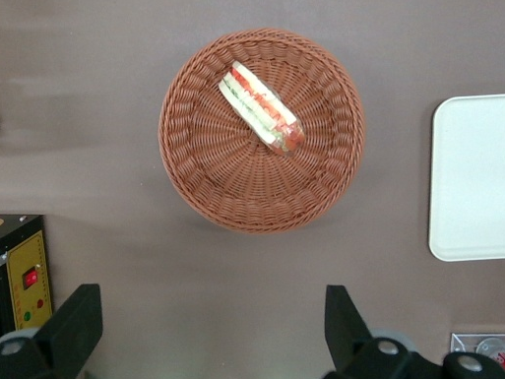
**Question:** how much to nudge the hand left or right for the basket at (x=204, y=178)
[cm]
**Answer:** left: 4.9

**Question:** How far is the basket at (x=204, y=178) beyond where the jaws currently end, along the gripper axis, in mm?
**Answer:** 435

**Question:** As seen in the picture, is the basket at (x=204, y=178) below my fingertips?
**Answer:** no

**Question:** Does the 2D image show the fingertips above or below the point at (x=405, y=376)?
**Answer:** above

